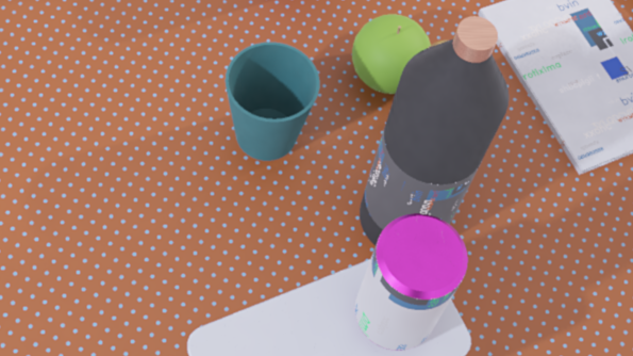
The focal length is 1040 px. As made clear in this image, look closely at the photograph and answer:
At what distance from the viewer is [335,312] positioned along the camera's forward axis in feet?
2.774

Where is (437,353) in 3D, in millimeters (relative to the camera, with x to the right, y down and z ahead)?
(97, 140, 838)

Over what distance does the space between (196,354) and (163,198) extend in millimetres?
232

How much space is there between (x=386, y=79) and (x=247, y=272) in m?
0.238

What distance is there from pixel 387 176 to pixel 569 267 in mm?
238

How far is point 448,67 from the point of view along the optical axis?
77.5cm

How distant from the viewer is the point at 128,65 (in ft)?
3.530

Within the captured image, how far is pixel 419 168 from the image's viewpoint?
33.67 inches

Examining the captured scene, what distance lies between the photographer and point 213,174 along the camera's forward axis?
3.374ft

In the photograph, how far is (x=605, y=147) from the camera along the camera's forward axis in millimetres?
1078

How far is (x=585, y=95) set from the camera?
1106mm

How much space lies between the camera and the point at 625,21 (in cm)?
115.7

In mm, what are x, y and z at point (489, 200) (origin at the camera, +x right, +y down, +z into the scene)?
(174, 23, 1046)

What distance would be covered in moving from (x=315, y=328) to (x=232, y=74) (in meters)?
0.271

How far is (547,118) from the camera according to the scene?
3.580 ft

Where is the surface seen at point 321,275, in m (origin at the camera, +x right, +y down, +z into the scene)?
(0.005, 0.092, 0.991)
